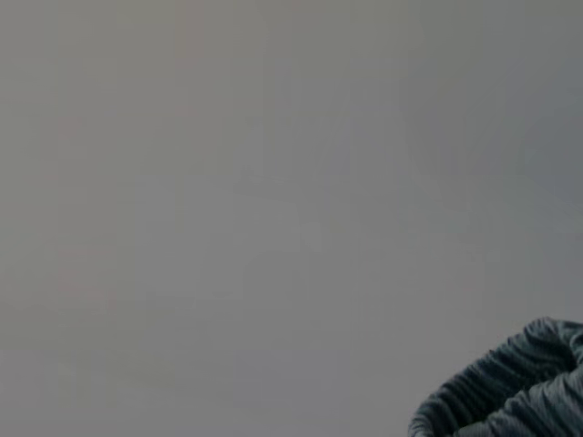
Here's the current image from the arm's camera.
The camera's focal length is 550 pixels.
the plain grey wall seen at (274, 182) depth estimate: 0.345 meters
the surface at (217, 423) rearward offset from the surface at (273, 296): 0.105 meters
the surface at (294, 254) distance from the plain grey wall seen at (274, 182): 0.065 meters
the surface at (333, 196) depth value: 0.344 meters
